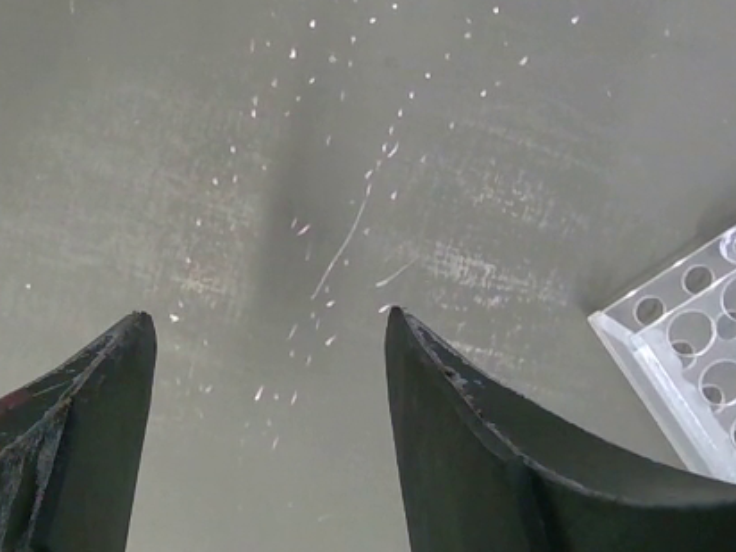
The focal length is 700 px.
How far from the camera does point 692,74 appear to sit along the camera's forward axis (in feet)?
0.793

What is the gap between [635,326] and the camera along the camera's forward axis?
0.255m

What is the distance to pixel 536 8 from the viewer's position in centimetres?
23.5

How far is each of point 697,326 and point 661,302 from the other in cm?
3.0

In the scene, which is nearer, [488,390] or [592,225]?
[488,390]

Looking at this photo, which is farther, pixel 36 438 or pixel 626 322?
pixel 626 322

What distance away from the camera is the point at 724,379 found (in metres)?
0.229

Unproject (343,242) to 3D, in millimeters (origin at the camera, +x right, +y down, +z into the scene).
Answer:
(-9, -12, 247)

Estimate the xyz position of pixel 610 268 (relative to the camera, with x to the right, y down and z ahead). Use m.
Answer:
(0.083, -0.003, 0.254)

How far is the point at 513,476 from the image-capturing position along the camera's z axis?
0.247 feet

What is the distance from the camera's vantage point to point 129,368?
0.121m

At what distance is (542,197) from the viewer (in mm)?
247

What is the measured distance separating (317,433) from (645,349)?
0.115m

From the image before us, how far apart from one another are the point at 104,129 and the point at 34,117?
0.084ft

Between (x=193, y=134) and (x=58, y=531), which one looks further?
(x=193, y=134)

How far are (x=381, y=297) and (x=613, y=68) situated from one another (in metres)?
0.110

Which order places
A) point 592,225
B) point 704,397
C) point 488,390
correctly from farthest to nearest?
point 592,225 → point 704,397 → point 488,390

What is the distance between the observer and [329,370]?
0.256 meters

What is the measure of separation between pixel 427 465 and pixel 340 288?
0.141 m

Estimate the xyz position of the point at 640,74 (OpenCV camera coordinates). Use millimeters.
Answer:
(91, -68, 241)

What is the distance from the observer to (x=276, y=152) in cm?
24.0

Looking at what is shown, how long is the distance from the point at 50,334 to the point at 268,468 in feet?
0.312

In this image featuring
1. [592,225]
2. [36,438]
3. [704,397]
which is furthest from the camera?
[592,225]
